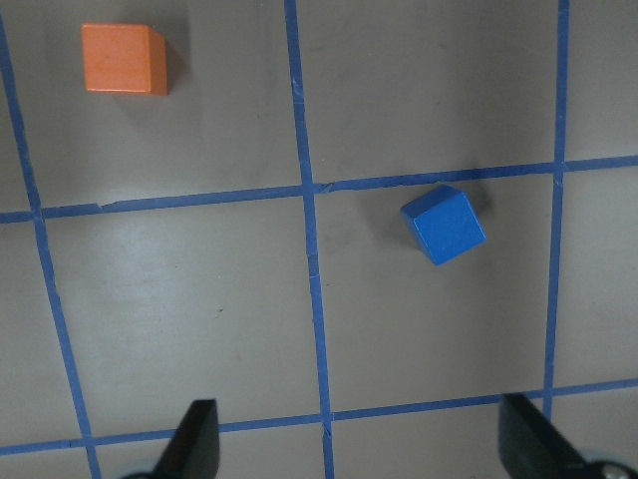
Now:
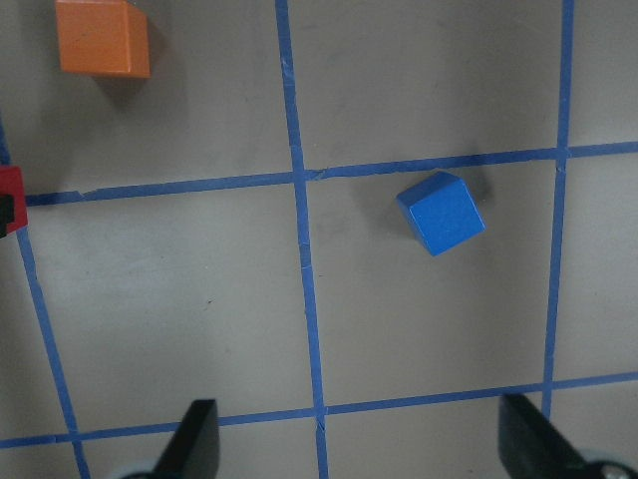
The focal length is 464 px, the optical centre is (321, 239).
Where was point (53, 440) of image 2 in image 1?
[66, 445]
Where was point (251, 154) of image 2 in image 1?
[262, 168]
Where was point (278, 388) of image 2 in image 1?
[286, 394]
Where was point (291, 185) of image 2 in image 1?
[300, 197]
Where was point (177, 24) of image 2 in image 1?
[194, 46]
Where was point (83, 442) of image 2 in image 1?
[96, 447]
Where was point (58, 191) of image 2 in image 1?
[78, 203]
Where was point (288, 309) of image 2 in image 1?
[296, 317]
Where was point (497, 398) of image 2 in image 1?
[498, 402]
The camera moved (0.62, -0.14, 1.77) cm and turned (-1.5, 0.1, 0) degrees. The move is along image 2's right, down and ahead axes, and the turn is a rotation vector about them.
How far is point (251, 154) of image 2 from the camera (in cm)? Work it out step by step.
Match in image 1: (262, 168)
Lens distortion: small
Without the rotation = (262, 168) rotated by (1.5, -0.1, 0) degrees = (261, 155)
Shift in x = 261 - 251 = 10 px
Pixels from centre = 261 - 321 = -60 px
Depth = (focal length * move right - pixels from centre * move ahead) / shift = (464 * 0.62 - (-60) * 1.77) / 10 = (287.68 - (-106.2)) / 10 = 393.88 / 10 = 39.4 cm
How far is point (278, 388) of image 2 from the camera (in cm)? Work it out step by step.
Match in image 1: (286, 394)
Lens distortion: small
Without the rotation = (286, 394) rotated by (1.5, -0.1, 0) degrees = (285, 381)
Shift in x = 285 - 278 = 7 px, too small to triangulate
Depth by eye ≈ 45.9 cm
